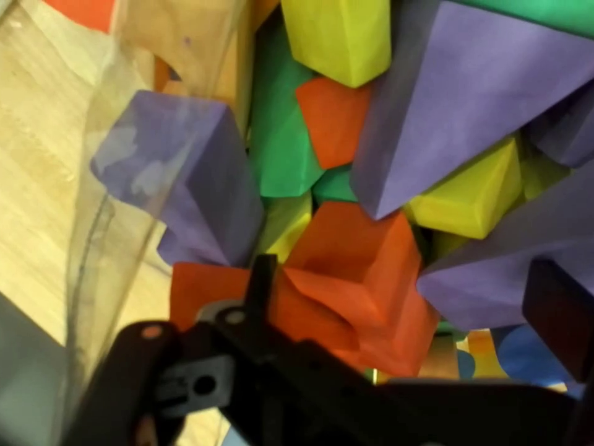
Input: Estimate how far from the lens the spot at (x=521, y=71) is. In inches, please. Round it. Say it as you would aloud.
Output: Six inches
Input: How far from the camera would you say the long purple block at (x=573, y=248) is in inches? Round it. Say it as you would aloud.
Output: Six inches
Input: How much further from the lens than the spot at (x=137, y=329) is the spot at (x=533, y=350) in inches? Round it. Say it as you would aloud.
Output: Three inches
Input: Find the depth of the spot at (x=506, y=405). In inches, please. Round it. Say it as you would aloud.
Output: Three inches
